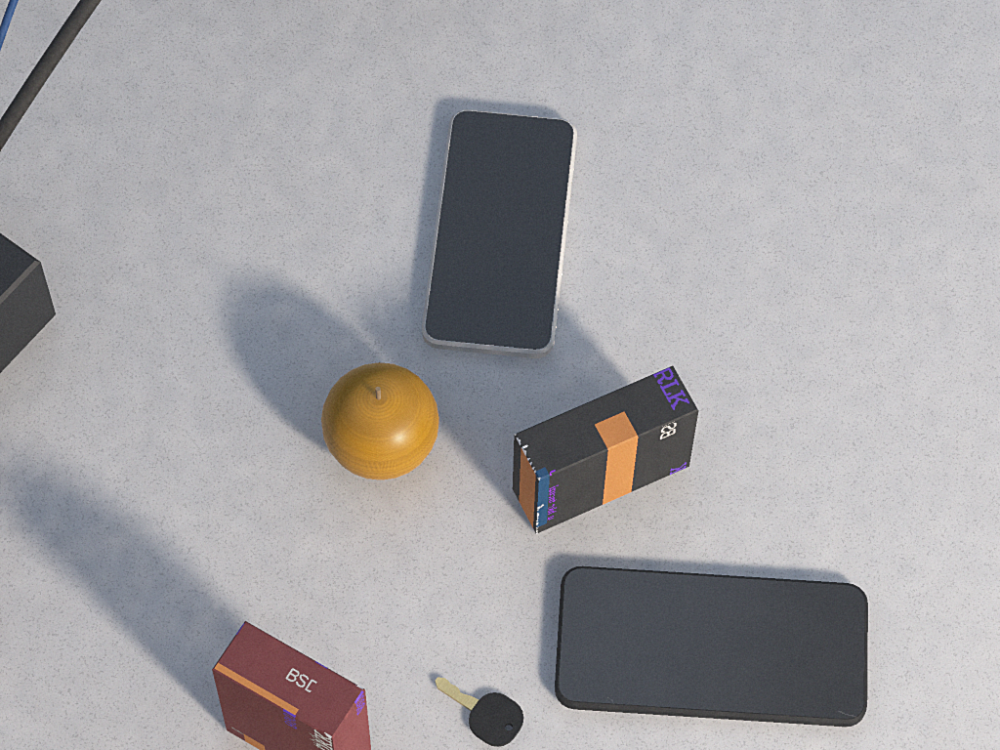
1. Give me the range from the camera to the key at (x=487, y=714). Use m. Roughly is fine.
1.4 metres
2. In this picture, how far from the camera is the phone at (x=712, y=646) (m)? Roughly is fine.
1.4 metres
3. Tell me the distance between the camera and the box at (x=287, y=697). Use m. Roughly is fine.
1.3 metres
